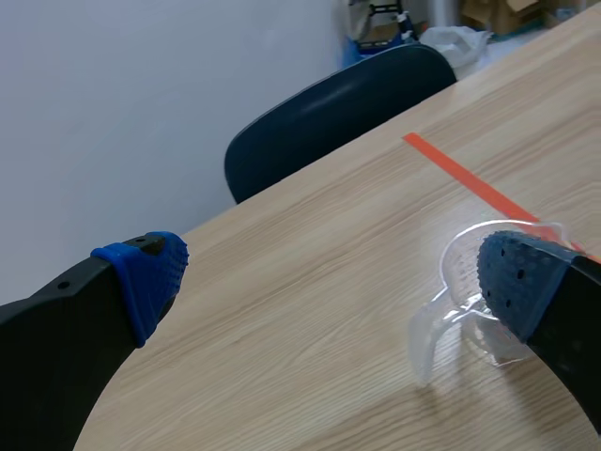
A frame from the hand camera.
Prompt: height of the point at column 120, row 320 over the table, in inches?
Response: 11.1 inches

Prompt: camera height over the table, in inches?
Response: 13.2 inches

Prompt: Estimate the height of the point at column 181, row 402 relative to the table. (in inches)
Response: 0.0 inches

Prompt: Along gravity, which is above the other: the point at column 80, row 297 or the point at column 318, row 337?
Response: the point at column 80, row 297

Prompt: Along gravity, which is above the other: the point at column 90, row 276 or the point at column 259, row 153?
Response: the point at column 90, row 276

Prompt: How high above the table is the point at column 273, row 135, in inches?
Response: 2.0 inches

